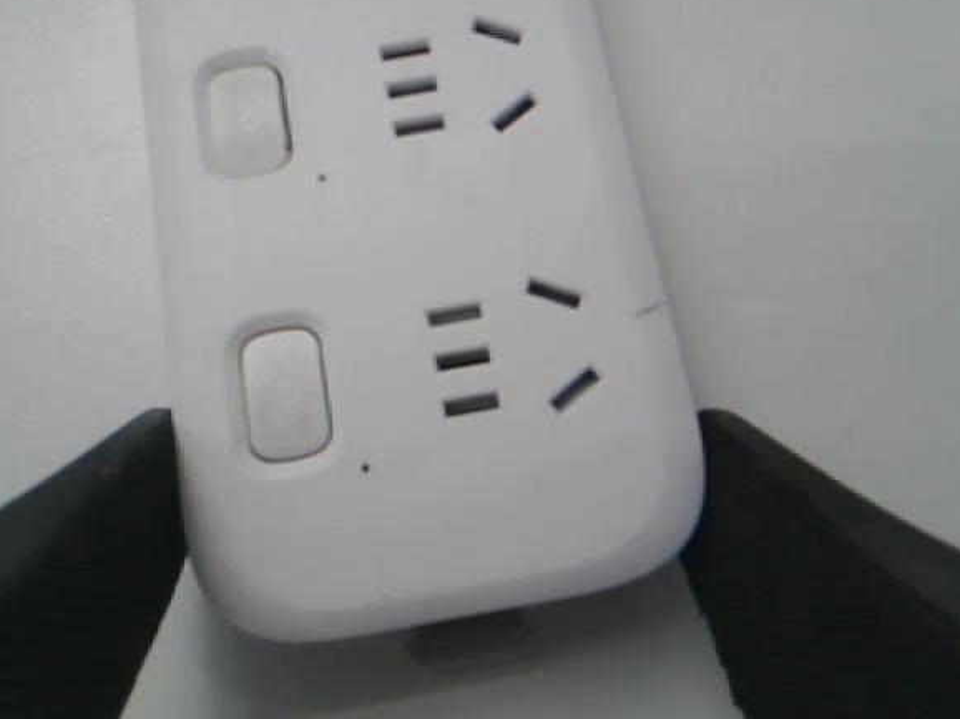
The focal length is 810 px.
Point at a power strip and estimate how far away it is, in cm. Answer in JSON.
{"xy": [406, 221], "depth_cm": 12.8}
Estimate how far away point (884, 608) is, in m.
0.08
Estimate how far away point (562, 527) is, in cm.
11.3
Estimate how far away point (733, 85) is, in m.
0.16
